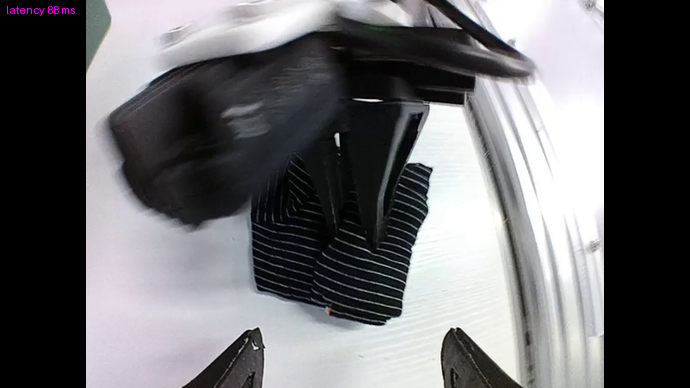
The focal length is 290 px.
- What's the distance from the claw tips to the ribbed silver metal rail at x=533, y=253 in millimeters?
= 178
